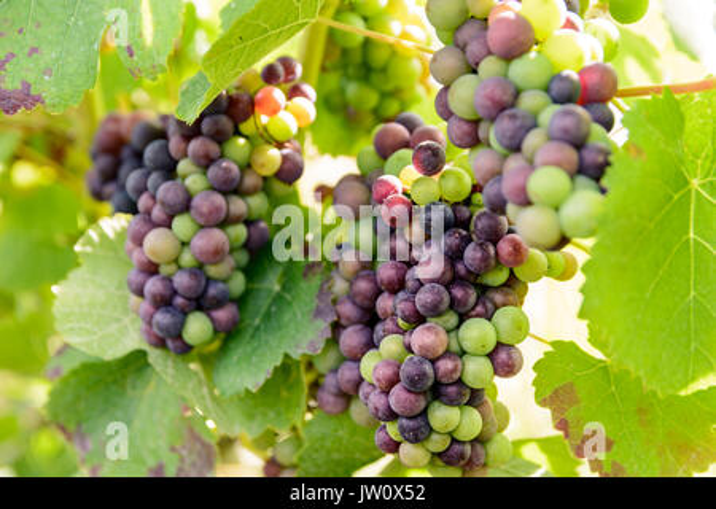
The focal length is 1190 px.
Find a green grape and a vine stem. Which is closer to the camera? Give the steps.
Green grape: at (581, 213), depth ≈ 33.7 cm
Vine stem: at (374, 35), depth ≈ 45.1 cm
Compare the depths: 33.7 < 45.1
Closer: green grape
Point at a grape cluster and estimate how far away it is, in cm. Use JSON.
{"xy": [431, 312], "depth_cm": 39.8}
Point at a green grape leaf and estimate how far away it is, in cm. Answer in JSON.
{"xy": [129, 419], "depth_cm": 51.0}
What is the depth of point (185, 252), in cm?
45.8
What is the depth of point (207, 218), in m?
0.45
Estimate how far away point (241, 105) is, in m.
0.45
